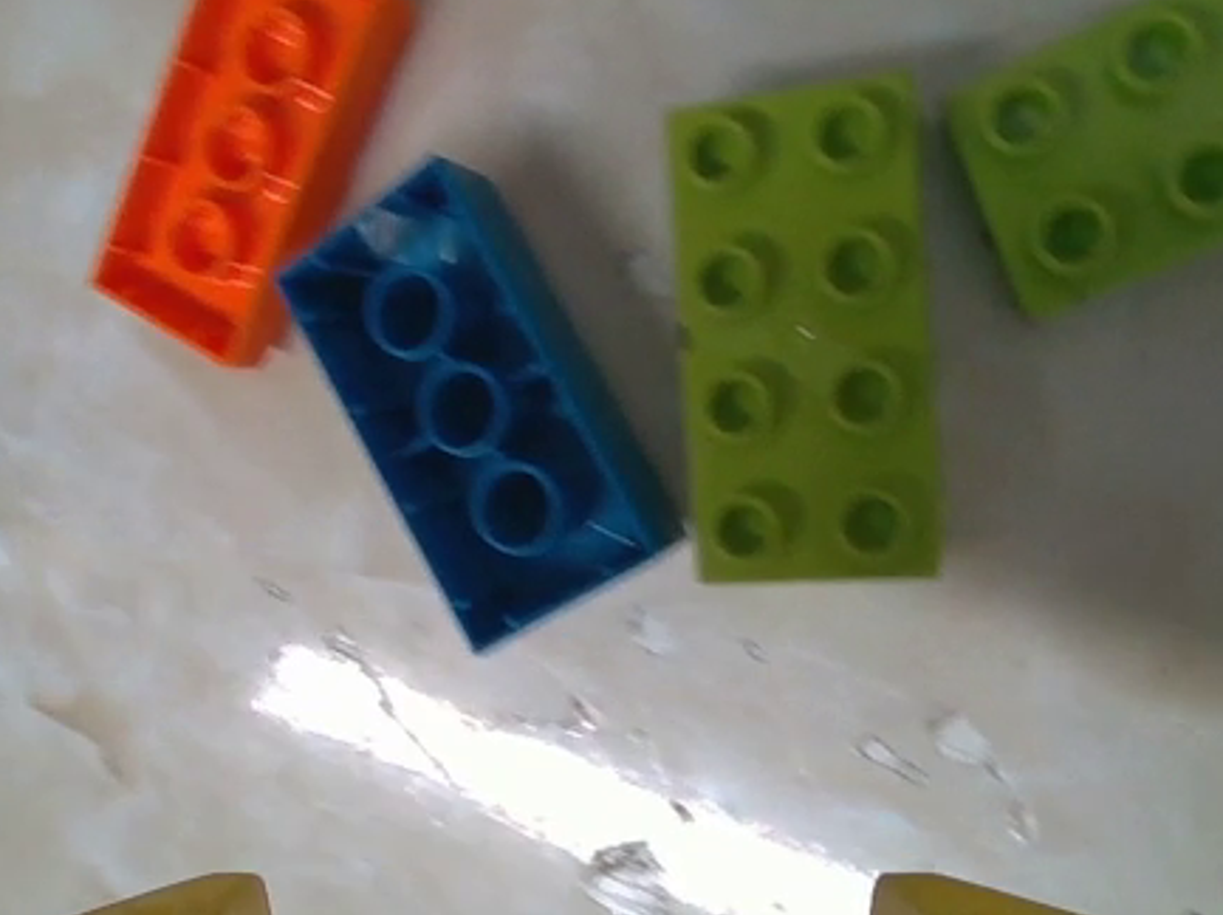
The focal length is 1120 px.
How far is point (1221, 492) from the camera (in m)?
0.145
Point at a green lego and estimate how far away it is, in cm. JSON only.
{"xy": [797, 184], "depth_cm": 14.1}
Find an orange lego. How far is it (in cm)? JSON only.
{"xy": [295, 38], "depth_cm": 17.5}
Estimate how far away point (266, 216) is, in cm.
18.1
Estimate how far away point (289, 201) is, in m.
0.173
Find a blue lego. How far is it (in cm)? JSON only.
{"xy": [515, 470], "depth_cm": 15.8}
